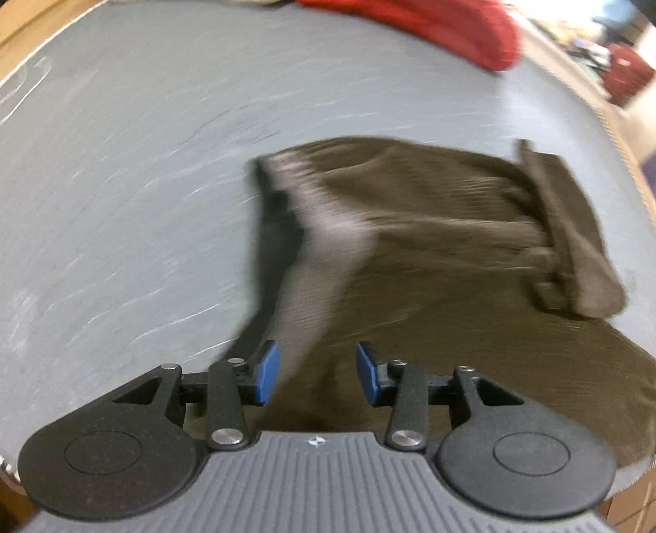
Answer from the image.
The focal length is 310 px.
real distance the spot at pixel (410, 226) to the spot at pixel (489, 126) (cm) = 36
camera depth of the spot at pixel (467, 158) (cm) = 36
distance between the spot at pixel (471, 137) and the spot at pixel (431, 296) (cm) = 32
